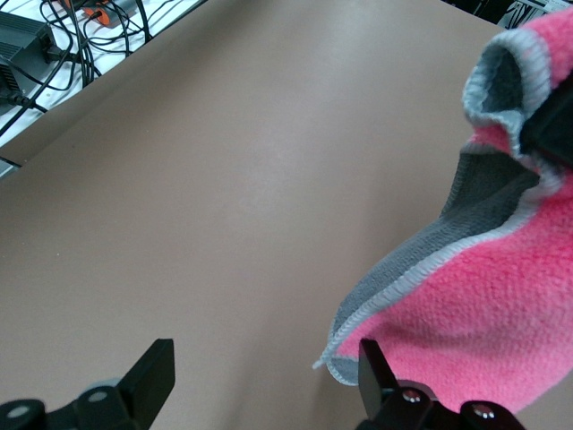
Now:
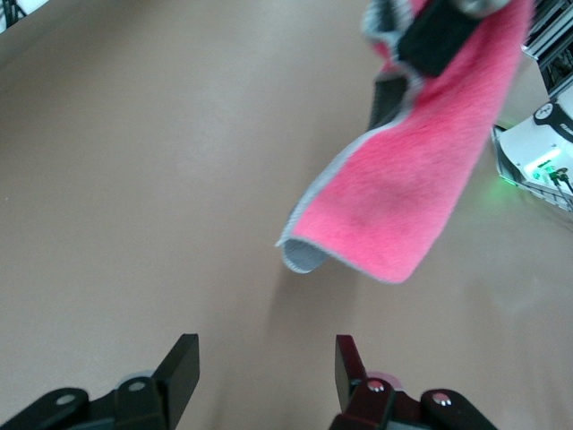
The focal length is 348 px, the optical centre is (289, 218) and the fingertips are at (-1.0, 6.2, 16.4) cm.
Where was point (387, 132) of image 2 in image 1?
[494, 244]
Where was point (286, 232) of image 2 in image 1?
[328, 352]
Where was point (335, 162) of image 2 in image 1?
[407, 276]
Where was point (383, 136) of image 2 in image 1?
[488, 252]
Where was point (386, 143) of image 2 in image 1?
[492, 265]
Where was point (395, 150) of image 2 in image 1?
[508, 277]
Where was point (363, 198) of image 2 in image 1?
[446, 333]
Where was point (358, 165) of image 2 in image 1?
[443, 289]
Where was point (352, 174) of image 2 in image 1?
[432, 300]
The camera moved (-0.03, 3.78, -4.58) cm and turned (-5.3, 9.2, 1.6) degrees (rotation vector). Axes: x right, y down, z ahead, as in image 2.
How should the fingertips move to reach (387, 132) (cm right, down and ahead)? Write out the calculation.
Same point in image 1: (494, 244)
Lens distortion: small
With the camera's turn undone = (494, 244) rotated by (5.3, -9.2, -1.6) degrees = (425, 206)
Shift in y = 206 − 132 = 74 px
Pixels from centre = 206 − 218 = -12 px
Depth = (focal length × move down − pixels from centre × move ahead) / shift = (348 × 3.78 − (-12) × (-4.58)) / 74 = (1315.44 − 54.96) / 74 = 1260.48 / 74 = 17.0 cm
Right of the camera = (x − centre x) × depth / focal length = (387 − 289) × 17.0 / 348 = 4.8 cm
Down from the camera = (y − centre y) × depth / focal length = (132 − 218) × 17.0 / 348 = -4.2 cm
Offset = (right, down, depth) − fingertips = (4.8, -4.2, 17.0) − (-1.0, 6.2, 16.4) = (5.8, -10.4, 0.6) cm
Is that point where the fingertips would close? no
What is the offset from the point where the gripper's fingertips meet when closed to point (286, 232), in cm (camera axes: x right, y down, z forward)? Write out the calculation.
Same point in image 1: (328, 352)
Lens distortion: small
With the camera's turn undone = (328, 352) rotated by (5.3, -9.2, -1.6) degrees = (275, 315)
Shift in y = 315 − 232 = 83 px
Pixels from centre = 315 − 218 = 97 px
Depth = (focal length × move down − pixels from centre × move ahead) / shift = (348 × 3.78 − 97 × (-4.58)) / 83 = (1315.44 − (-444.26)) / 83 = 1759.7 / 83 = 21.2 cm
Right of the camera = (x − centre x) × depth / focal length = (286 − 289) × 21.2 / 348 = -0.2 cm
Down from the camera = (y − centre y) × depth / focal length = (232 − 218) × 21.2 / 348 = 0.9 cm
Offset = (right, down, depth) − fingertips = (-0.2, 0.9, 21.2) − (-1.0, 6.2, 16.4) = (0.8, -5.3, 4.8) cm
Is that point where the fingertips would close? no
